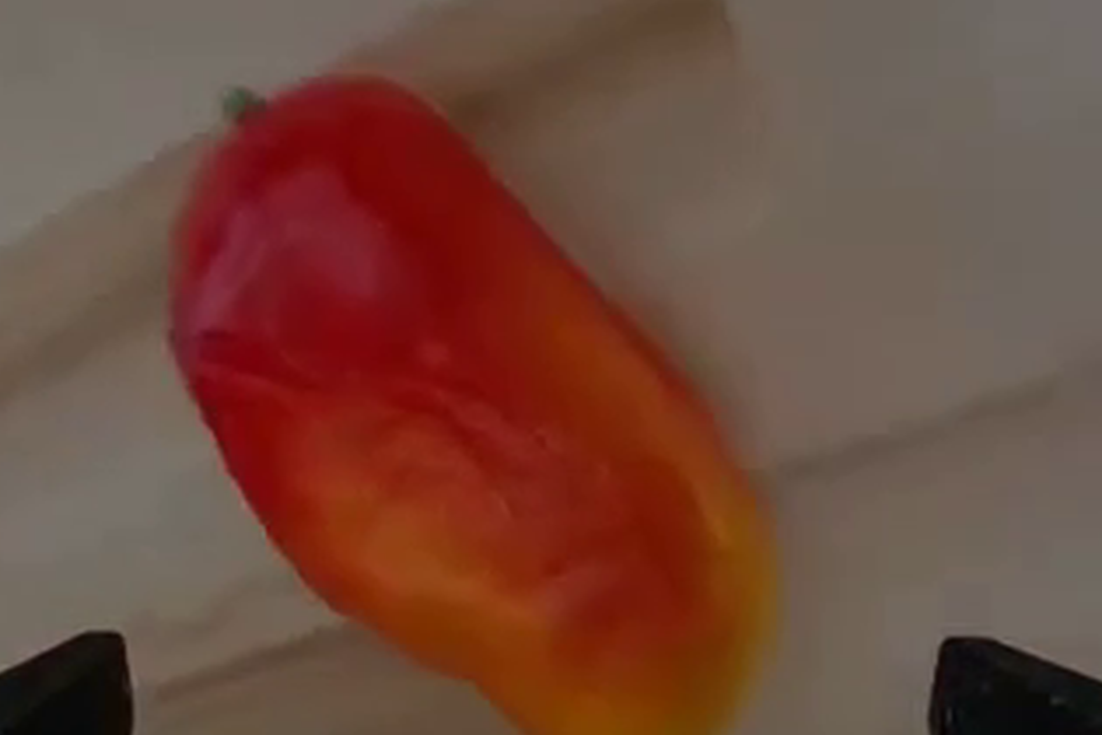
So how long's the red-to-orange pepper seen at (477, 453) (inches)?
~4.4 in
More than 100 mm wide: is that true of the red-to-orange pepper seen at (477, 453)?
no
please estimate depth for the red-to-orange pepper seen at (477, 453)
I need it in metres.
~0.150 m
